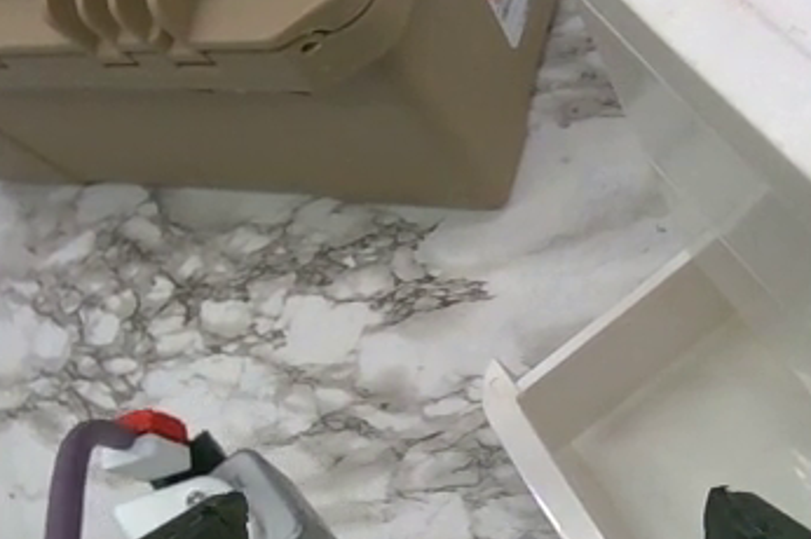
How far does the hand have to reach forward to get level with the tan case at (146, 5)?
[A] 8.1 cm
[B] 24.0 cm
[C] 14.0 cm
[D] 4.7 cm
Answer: [B]
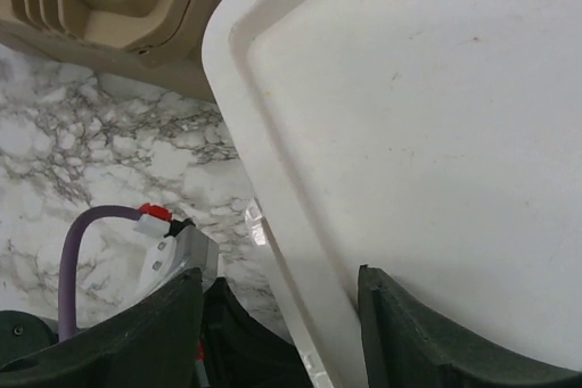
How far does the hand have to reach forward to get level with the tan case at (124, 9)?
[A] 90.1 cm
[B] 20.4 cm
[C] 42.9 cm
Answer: [B]
